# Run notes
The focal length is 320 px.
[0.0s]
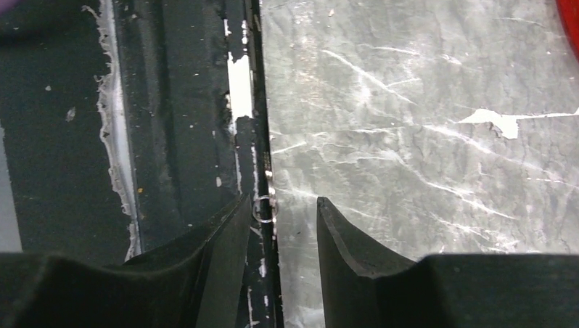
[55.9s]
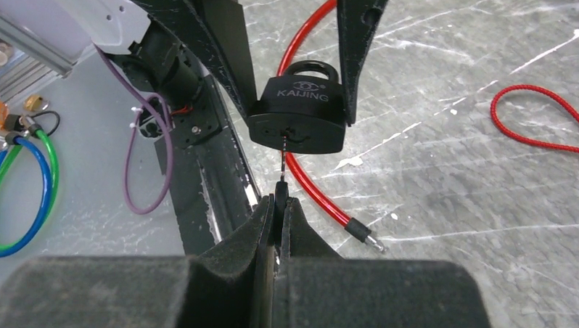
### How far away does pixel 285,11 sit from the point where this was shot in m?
0.522

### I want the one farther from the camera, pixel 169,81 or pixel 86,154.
pixel 86,154

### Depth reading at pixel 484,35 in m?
0.386

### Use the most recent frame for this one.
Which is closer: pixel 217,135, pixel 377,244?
pixel 377,244

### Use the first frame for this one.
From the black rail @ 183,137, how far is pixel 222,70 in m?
0.038

